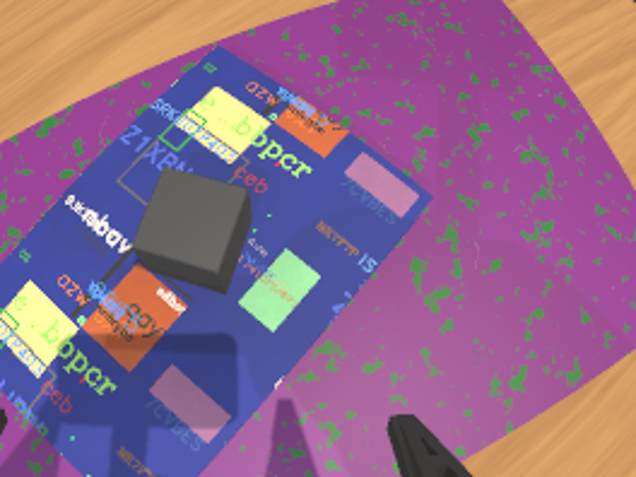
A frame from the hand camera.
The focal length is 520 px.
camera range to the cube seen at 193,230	7.7 inches
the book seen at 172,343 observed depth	8.5 inches
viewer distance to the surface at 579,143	12.1 inches
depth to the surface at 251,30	12.3 inches
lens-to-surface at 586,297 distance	10.8 inches
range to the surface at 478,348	10.2 inches
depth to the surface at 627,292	10.9 inches
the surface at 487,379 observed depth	10.0 inches
